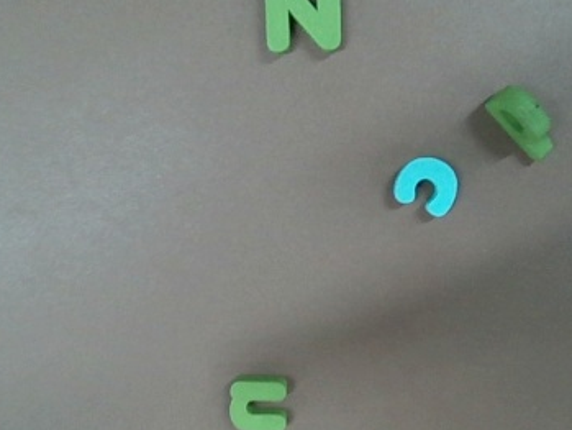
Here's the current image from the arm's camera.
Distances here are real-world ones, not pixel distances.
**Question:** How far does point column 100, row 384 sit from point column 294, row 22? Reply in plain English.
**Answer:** It's about 175 mm.

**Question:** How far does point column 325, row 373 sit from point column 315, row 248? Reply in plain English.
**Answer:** It's about 55 mm.

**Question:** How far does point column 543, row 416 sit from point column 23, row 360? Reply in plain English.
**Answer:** It's about 231 mm.

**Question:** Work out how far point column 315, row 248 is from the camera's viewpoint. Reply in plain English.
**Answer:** Depth: 270 mm.

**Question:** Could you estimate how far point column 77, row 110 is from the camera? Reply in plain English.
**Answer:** Approximately 269 mm.

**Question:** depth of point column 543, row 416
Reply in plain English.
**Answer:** Close to 273 mm.

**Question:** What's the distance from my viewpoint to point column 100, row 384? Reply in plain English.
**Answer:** Approximately 278 mm.

